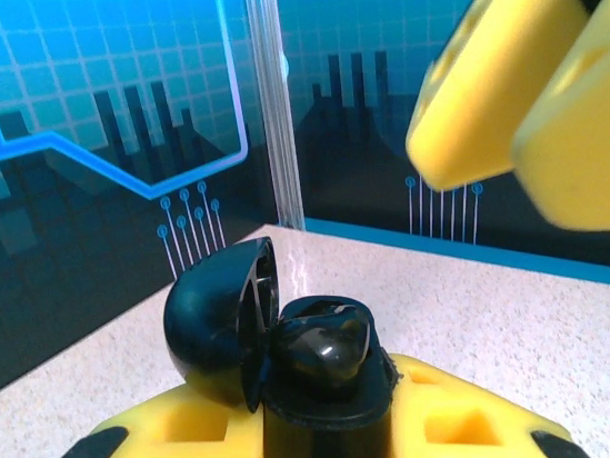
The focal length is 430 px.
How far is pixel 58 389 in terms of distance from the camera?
0.494 meters

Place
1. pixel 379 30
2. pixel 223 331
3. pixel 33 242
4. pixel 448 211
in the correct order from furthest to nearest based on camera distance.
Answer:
1. pixel 448 211
2. pixel 379 30
3. pixel 33 242
4. pixel 223 331

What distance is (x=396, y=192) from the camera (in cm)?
74.3

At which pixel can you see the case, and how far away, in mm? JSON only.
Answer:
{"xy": [321, 391], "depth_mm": 64}

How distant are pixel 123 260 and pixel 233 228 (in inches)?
8.54

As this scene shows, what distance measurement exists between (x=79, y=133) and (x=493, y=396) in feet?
1.921

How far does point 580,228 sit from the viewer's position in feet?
0.178

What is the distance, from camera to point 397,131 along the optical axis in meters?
0.697

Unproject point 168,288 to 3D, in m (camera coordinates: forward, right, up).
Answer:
(0.672, -0.209, -0.091)

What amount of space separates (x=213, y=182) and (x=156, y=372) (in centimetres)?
33.5

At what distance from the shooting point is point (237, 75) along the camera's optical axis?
0.737 meters

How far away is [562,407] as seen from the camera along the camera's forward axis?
1.253 ft

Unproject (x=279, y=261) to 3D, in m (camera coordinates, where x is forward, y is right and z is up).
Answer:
(0.709, -0.041, -0.053)

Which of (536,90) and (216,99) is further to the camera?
(216,99)

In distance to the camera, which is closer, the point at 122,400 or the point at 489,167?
the point at 489,167

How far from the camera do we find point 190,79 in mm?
663

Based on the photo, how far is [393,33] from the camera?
636mm

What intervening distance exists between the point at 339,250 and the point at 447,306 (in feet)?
0.736

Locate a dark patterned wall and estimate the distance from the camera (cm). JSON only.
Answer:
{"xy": [99, 158], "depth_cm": 56.8}

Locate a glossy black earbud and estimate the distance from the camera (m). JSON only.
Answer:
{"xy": [327, 341], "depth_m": 0.066}
